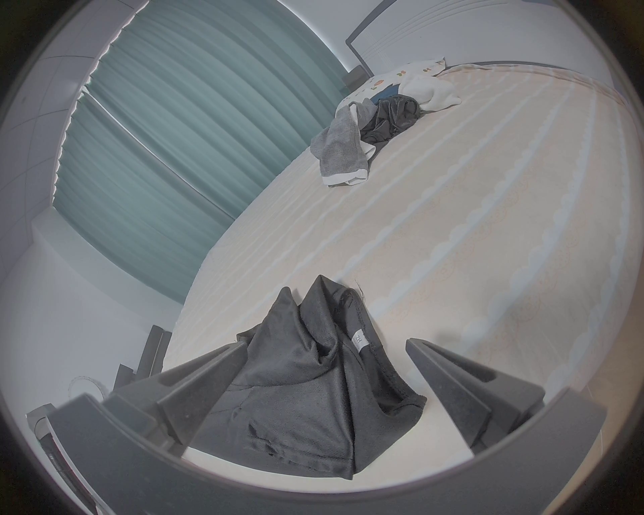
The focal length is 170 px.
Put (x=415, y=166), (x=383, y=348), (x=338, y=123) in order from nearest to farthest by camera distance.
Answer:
(x=383, y=348), (x=415, y=166), (x=338, y=123)

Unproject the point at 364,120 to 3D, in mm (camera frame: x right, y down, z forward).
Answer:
(103, -336, 354)

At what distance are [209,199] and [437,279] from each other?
5.952 ft

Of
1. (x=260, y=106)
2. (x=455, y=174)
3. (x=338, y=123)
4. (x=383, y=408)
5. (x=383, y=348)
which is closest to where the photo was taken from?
(x=383, y=408)

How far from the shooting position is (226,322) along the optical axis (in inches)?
15.12

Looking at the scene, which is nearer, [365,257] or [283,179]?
[365,257]

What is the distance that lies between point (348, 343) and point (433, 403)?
0.09 meters

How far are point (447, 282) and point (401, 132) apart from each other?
419 millimetres

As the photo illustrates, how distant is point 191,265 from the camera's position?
1772 millimetres

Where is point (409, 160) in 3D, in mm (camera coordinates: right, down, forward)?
(162, -181, 279)

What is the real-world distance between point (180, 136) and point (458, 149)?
71.64 inches

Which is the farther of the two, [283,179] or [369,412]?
[283,179]

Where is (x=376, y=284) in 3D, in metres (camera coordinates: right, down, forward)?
(0.061, 0.030, 0.190)

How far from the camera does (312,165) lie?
0.67 meters

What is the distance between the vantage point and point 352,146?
0.34 metres

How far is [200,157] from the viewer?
3.850 feet

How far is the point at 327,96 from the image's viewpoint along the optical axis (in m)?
1.17

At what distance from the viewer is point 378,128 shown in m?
0.36

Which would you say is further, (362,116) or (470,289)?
(362,116)

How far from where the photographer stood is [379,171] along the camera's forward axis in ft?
1.06

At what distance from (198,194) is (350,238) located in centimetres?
171.2

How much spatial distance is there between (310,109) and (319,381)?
1.73 m

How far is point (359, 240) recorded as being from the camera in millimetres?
250
